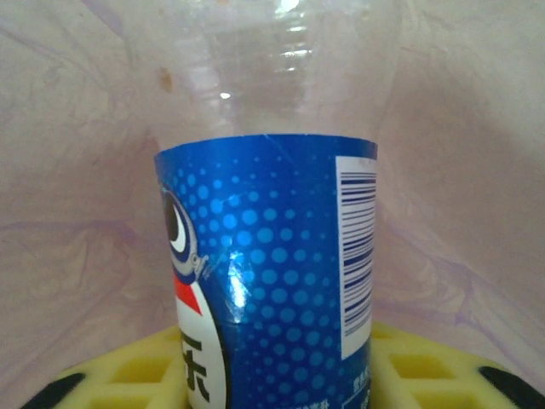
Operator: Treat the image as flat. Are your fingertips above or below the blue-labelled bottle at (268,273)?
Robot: below
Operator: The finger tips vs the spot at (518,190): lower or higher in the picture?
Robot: lower
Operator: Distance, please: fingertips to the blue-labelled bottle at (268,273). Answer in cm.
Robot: 4.5 centimeters
